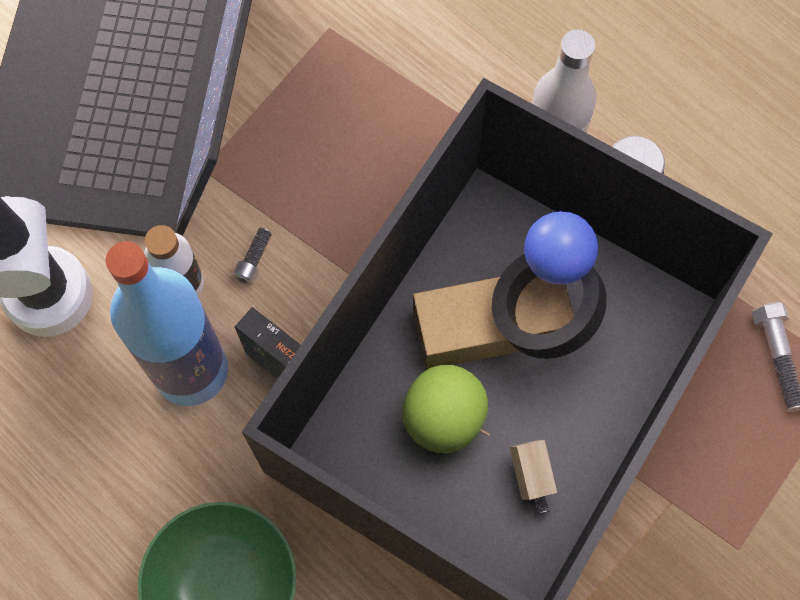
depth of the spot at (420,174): 1.11 m
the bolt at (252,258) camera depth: 1.25 m
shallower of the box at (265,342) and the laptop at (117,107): the box
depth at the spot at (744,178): 2.08 m
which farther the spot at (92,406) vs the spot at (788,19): the spot at (788,19)
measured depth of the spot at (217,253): 1.27 m
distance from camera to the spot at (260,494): 1.18 m
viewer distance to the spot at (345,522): 1.15 m
